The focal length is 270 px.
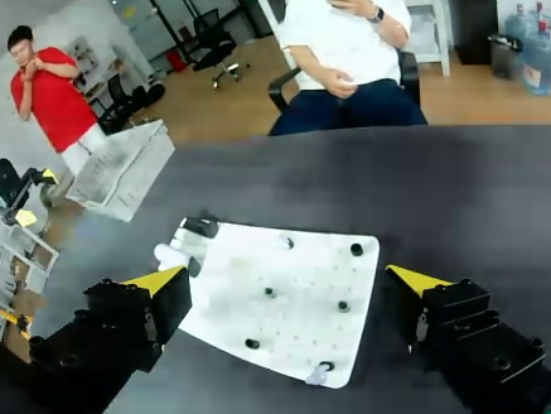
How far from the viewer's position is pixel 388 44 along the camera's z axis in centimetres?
82.2

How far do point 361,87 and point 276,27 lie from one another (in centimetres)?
123.9

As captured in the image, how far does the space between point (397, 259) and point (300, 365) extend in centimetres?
14.2

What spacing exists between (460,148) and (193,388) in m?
0.442

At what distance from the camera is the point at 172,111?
299.0 cm

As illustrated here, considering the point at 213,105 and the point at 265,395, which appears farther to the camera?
the point at 213,105

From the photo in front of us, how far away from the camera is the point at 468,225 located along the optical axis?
22.7cm

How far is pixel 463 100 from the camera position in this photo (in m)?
1.248

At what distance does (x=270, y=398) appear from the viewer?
0.709 feet

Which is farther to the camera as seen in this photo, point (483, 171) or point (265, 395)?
point (483, 171)

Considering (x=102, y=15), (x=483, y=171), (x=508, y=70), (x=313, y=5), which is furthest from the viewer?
(x=102, y=15)

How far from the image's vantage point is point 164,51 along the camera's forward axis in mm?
3901

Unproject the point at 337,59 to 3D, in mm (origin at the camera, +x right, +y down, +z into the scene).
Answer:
(216, -523, 834)

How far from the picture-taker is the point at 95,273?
0.461 m

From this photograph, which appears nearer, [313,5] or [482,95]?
[313,5]

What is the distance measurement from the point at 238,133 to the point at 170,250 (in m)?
1.804

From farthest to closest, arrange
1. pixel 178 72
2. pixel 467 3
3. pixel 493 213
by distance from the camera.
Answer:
pixel 178 72 → pixel 467 3 → pixel 493 213

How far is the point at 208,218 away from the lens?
40.6 cm

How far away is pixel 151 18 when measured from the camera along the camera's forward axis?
333.4 centimetres

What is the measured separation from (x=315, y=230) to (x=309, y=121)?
61.7 centimetres

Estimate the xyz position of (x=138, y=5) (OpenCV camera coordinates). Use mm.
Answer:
(-2438, -3275, 3102)

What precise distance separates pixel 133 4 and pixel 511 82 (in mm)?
5219

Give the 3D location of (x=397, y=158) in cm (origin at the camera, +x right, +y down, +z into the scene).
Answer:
(15.9, -6.1, 31.8)
